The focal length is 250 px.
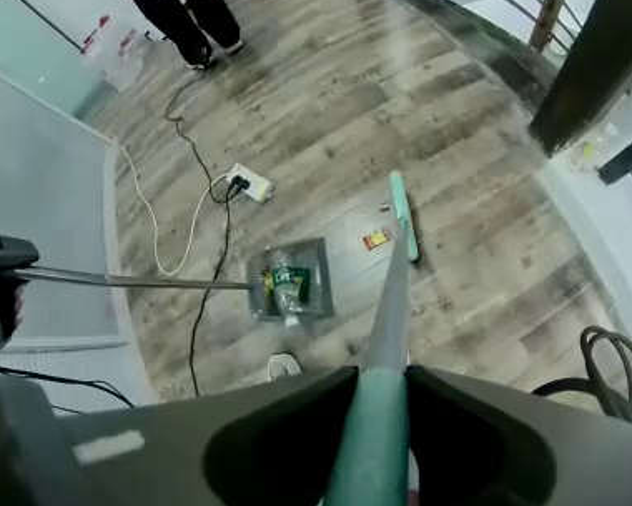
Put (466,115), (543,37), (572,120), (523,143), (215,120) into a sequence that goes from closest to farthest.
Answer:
(572,120) < (523,143) < (466,115) < (215,120) < (543,37)

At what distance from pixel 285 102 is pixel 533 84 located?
1.050 m

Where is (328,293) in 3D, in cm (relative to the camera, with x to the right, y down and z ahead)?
(3.7, 13.1, 81.2)

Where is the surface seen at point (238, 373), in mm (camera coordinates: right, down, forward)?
(-297, 436, 900)

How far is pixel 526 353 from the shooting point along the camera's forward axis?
1.788 ft

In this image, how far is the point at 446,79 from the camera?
2.552 feet

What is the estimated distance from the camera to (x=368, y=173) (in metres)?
0.829

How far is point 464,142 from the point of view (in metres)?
0.715

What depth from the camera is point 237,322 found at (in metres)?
0.932

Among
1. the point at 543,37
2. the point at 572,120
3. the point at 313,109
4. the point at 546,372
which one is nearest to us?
the point at 572,120

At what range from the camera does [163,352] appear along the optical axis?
1.069 meters

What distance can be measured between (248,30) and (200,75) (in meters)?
0.408

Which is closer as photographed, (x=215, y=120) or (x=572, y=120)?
(x=572, y=120)

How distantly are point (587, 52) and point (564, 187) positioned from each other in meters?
0.395

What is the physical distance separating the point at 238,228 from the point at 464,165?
854 mm

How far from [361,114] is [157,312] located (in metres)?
1.218

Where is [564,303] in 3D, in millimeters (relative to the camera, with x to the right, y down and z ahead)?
(730, 164, 515)

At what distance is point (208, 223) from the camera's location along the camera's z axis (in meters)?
1.062

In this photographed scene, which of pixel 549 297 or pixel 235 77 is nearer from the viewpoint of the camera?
pixel 549 297

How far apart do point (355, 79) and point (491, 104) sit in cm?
56.4

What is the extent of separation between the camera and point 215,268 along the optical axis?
3.309ft

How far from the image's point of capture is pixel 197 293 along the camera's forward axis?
3.375ft

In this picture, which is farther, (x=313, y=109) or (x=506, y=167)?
(x=313, y=109)
